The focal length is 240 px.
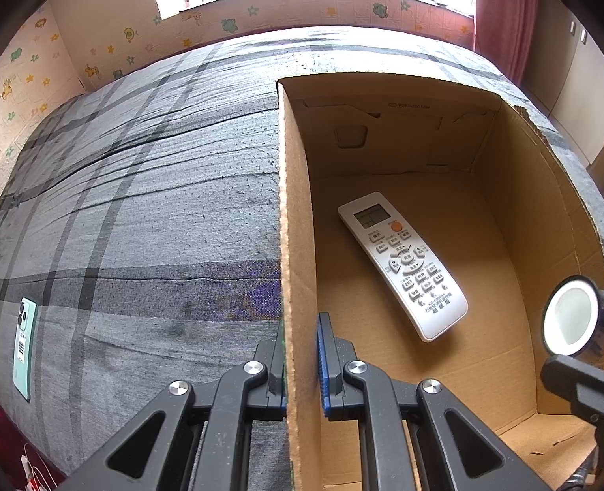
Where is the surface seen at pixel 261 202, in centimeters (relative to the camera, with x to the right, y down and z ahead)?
(-4.0, -4.2, 23.8)

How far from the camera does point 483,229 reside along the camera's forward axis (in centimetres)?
20.1

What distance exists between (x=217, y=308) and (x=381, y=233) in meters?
0.15

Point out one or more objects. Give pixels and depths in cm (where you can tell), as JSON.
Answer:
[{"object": "green phone", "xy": [23, 346]}, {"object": "white remote", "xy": [402, 261], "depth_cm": 17.2}, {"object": "open cardboard box", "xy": [296, 222]}]

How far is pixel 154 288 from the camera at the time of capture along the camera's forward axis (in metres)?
0.20

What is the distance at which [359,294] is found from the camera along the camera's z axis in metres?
0.18

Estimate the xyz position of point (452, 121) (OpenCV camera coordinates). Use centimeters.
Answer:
(14.5, -12.2, 18.0)

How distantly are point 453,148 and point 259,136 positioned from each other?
235mm

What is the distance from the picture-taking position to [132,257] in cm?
22.0

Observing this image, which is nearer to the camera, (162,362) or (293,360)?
(293,360)

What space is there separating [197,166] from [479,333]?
0.35 m

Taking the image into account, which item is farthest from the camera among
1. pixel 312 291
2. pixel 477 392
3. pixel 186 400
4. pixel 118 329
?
pixel 118 329

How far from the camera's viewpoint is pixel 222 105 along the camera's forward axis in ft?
1.17

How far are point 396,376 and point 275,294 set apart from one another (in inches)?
4.49

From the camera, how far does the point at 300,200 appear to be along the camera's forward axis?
12.1 centimetres

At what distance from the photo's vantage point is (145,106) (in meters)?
0.41

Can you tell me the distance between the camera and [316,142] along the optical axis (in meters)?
0.21

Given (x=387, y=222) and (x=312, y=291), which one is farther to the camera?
(x=387, y=222)
